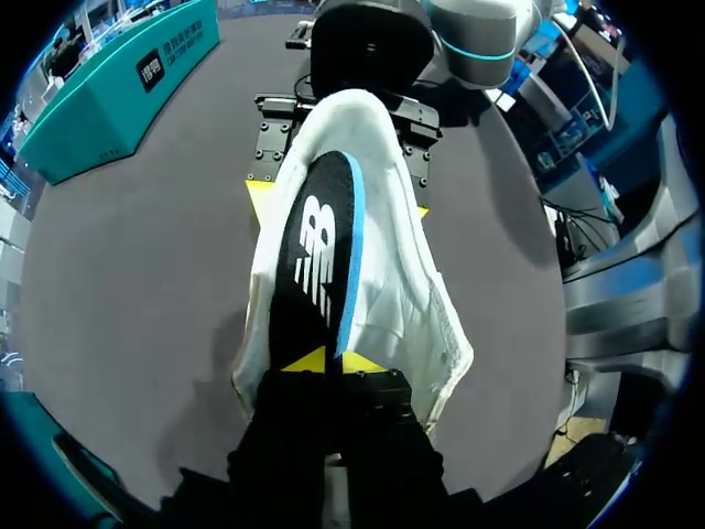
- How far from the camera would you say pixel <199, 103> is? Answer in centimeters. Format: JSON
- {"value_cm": 21.6}
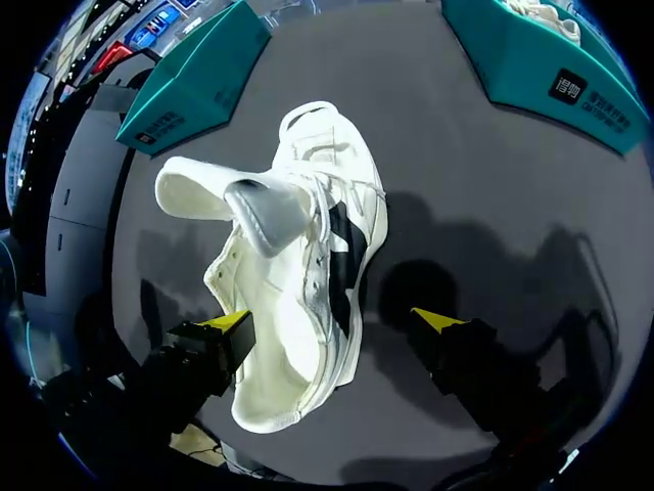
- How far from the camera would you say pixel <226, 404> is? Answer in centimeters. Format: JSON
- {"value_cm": 23.9}
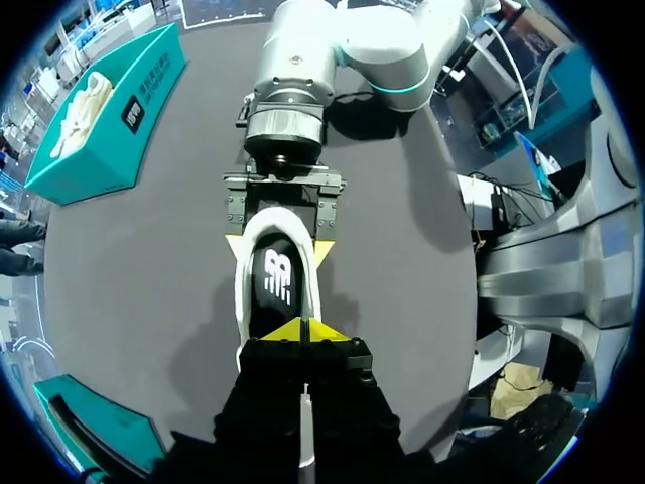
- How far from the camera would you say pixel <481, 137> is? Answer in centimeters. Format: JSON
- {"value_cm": 152.1}
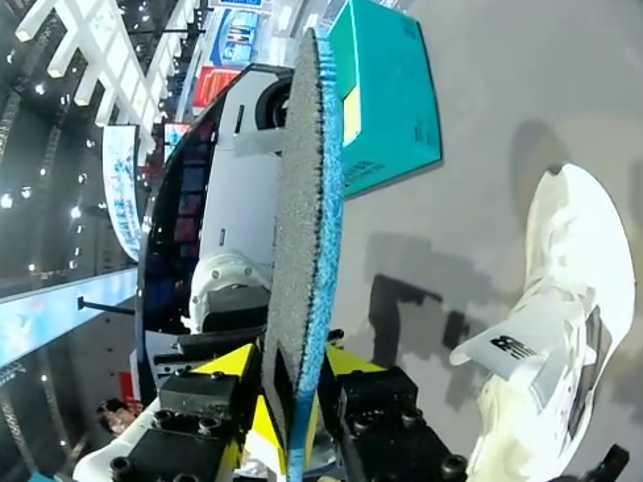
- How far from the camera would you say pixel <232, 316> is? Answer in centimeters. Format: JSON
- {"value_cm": 19.2}
